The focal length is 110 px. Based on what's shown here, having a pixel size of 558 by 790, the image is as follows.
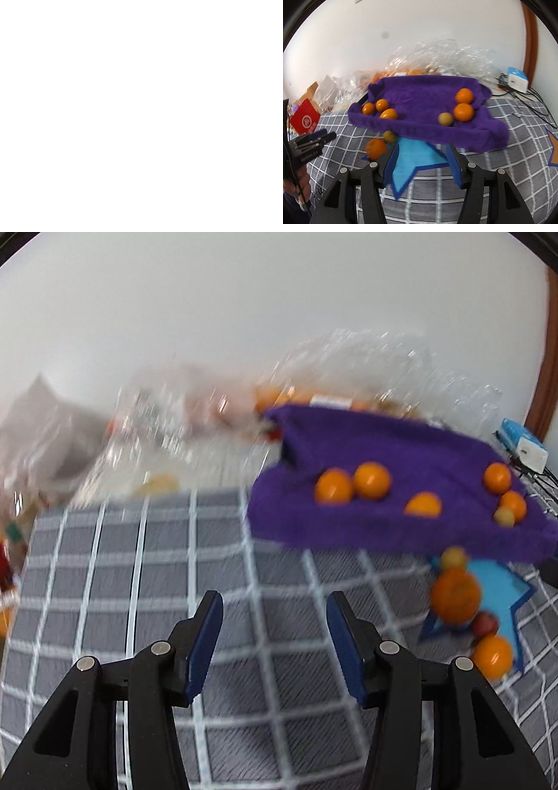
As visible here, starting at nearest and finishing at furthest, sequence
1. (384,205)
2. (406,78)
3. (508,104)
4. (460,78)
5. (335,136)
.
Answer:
1. (384,205)
2. (335,136)
3. (508,104)
4. (460,78)
5. (406,78)

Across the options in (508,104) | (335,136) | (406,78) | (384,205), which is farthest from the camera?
(406,78)

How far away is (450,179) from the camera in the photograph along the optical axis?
135 mm

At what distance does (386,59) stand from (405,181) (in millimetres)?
501

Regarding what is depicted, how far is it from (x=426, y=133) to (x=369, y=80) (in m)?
0.333

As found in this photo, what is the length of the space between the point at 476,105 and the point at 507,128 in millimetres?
89

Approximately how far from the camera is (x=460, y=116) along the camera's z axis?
199mm

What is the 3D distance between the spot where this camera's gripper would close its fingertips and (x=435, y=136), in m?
0.052

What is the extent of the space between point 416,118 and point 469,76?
25.8cm

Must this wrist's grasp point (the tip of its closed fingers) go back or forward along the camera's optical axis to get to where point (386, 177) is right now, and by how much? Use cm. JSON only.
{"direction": "back", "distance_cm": 6.4}

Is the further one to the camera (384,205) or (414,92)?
(414,92)

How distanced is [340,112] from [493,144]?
442mm

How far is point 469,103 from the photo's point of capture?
229mm

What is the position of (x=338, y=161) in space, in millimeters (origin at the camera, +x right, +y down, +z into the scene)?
(-191, 99, 167)

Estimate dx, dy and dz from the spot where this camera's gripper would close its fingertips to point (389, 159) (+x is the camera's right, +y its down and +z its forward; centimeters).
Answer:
(-2.9, -0.2, -4.9)

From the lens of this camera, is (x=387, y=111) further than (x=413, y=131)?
Yes

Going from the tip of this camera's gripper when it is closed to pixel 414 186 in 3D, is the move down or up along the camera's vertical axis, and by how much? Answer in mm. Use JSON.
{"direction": "down", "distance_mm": 66}

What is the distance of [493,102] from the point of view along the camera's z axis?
0.241 metres

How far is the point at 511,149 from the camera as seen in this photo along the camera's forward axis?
144mm

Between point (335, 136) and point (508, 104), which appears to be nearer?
point (335, 136)

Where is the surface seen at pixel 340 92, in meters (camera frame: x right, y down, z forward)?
(-0.338, -0.102, 0.332)

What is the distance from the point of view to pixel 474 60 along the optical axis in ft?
1.081

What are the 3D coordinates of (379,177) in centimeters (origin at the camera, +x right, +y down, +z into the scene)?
(-3.1, 4.2, 6.3)

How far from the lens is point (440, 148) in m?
0.179

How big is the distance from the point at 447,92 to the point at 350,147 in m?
0.296

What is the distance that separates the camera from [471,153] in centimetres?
16.2

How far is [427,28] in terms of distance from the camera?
1.071ft
